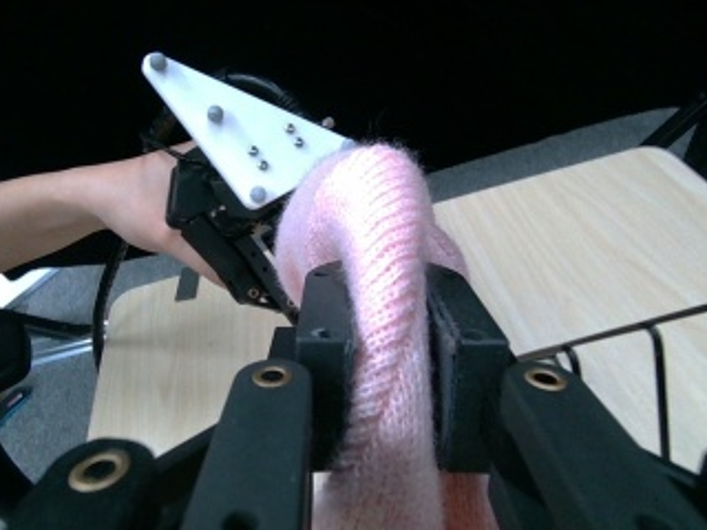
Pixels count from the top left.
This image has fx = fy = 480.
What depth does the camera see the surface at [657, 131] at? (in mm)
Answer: 1261 millimetres
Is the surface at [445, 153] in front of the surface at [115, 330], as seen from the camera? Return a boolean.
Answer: False
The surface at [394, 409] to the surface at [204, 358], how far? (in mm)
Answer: 376 millimetres
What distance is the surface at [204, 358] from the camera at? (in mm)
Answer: 422 millimetres
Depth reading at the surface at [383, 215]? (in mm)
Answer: 94 millimetres
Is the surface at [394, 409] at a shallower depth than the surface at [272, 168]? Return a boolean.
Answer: True
